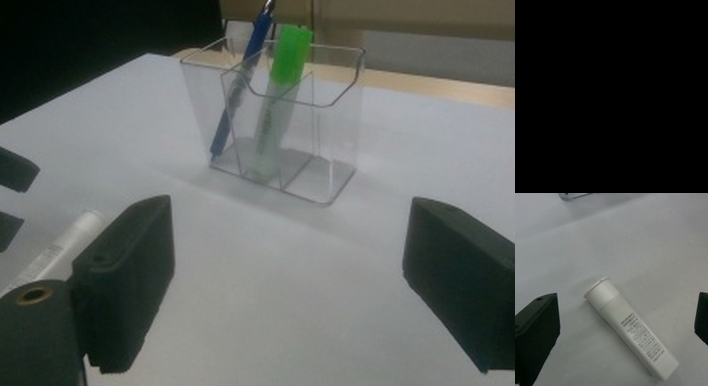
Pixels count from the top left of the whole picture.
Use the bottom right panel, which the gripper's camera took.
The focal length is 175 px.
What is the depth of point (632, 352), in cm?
14.6
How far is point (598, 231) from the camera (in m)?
0.18
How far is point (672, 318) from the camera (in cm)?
16.3
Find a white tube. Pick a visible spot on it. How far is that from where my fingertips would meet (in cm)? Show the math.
Where the fingertips would meet: pixel (628, 301), depth ≈ 11.4 cm
White tube: pixel (630, 334), depth ≈ 13.0 cm
Ahead = object depth - fingertip depth = 13.0 - 11.4 = 1.6 cm
Right of the fingertips ≈ 0.3 cm
Down from the fingertips ≈ 2.6 cm
Total distance = √(ahead² + right² + down²) = √(1.6² + 0.3² + 2.6²) = 3.1 cm
